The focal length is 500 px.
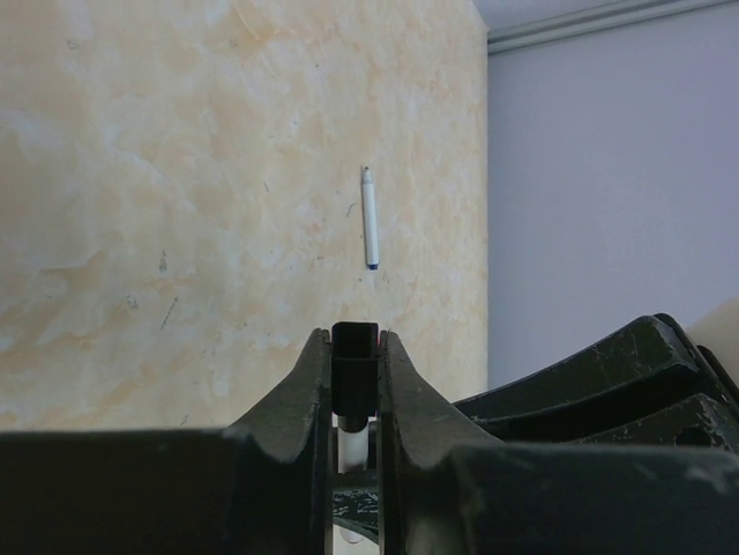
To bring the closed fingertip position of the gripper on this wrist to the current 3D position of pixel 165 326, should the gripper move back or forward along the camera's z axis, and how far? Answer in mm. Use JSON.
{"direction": "forward", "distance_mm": 90}

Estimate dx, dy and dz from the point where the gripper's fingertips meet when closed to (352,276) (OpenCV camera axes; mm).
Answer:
(-10, -20, 251)

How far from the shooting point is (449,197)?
60.9cm

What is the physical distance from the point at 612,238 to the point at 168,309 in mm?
680

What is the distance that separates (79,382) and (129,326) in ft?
0.10

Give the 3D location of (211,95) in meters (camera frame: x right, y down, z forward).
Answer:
(-0.085, -0.098, 0.265)

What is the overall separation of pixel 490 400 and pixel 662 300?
0.66m

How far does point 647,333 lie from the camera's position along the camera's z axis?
152 mm

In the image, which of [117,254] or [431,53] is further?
[431,53]

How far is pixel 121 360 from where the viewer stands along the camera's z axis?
21.8 centimetres

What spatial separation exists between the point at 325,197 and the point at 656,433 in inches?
10.82

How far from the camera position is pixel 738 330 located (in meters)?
0.15

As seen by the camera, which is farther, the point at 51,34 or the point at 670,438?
the point at 51,34

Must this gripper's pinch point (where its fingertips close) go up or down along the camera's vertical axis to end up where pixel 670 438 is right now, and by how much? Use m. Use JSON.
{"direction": "down", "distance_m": 0.022}

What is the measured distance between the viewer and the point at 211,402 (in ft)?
0.87

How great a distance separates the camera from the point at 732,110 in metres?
0.68

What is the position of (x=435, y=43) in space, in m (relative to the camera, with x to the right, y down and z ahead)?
(0.076, -0.268, 0.571)

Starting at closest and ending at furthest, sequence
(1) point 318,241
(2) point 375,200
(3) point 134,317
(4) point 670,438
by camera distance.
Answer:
(4) point 670,438 < (3) point 134,317 < (1) point 318,241 < (2) point 375,200

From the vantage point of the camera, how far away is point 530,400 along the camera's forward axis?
0.520 ft

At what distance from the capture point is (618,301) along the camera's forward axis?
734mm

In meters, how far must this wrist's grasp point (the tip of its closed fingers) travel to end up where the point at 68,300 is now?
0.13

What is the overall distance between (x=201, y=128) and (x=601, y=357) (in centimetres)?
21.6

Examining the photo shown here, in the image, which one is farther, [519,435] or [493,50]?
[493,50]

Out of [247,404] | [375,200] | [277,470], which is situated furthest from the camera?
[375,200]

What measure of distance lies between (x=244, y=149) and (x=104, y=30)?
0.310ft

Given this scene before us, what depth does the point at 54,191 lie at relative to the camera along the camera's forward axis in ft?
0.63

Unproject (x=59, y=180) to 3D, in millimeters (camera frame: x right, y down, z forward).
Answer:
(-123, -38, 193)
